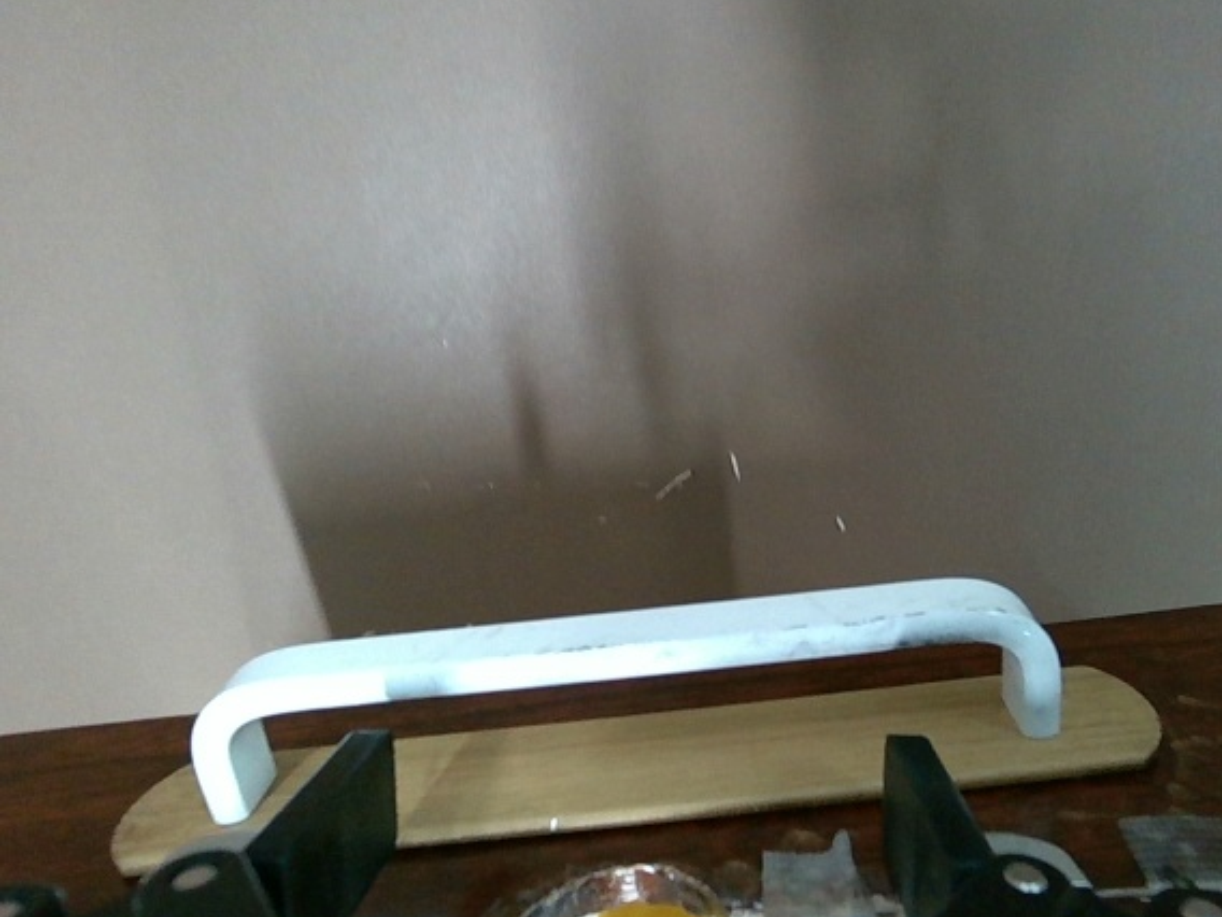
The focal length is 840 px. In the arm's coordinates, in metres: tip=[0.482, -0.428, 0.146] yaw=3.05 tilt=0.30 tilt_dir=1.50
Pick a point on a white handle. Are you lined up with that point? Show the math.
White handle: at (624, 661)
Where the gripper would land: (662, 452)
Error right in the picture ≈ -0.003 m
Error up in the picture ≈ 0.015 m (measured parallel to the ground, though from here the point appears below the landing spot)
Picture right, in the arm's axes = (cos(yaw), sin(yaw)) = (cos(3.05), sin(3.05)) = (-0.996, 0.091)
Picture up, in the arm's axes = (-sin(yaw), cos(yaw)) = (-0.091, -0.996)
Move = error right × picture right + error up × picture up = -0.003 × (-0.996, 0.091) + 0.015 × (-0.091, -0.996) = (0.002, -0.015) m
Target = tip + move = (0.482, -0.428) + (0.002, -0.015) = (0.484, -0.443) m
Length of the move = √(0.002² + (-0.015)²) = 0.015 m
Lined up (within 0.02 m)? 0.015 < 0.02, so yes
